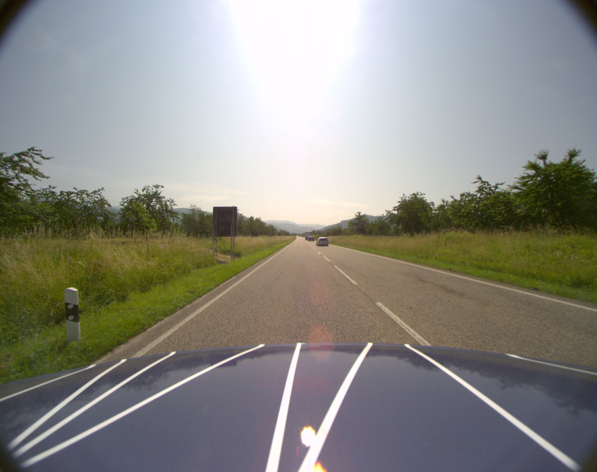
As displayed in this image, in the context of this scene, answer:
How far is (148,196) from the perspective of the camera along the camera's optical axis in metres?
25.5

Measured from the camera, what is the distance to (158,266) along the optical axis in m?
8.17

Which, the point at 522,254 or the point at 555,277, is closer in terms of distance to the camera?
the point at 555,277

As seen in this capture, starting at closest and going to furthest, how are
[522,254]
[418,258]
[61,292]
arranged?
[61,292], [522,254], [418,258]

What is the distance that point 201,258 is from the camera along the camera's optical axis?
1057 cm

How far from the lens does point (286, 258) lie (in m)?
16.4

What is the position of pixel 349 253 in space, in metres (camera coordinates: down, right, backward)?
(1.35, 4.57, -19.10)

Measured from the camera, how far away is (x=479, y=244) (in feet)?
39.6

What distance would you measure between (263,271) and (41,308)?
7.13 m

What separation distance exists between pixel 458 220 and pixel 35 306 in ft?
96.5

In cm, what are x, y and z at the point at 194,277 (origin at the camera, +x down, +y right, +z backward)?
(164, -438, -870)

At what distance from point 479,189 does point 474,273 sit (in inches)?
830

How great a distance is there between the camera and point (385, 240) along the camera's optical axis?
2315 centimetres

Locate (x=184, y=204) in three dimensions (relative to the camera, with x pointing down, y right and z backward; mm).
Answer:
(-4678, -16023, -29269)

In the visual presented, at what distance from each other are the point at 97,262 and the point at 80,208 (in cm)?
2772

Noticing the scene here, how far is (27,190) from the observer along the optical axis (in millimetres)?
13514

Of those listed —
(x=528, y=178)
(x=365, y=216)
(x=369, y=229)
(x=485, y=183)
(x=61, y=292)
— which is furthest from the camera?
(x=365, y=216)

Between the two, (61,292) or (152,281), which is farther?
(152,281)

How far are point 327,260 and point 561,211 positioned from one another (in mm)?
17280

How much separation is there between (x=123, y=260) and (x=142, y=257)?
0.88 meters

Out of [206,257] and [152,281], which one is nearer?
[152,281]

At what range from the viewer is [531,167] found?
52.4 feet

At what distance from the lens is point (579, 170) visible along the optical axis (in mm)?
15701
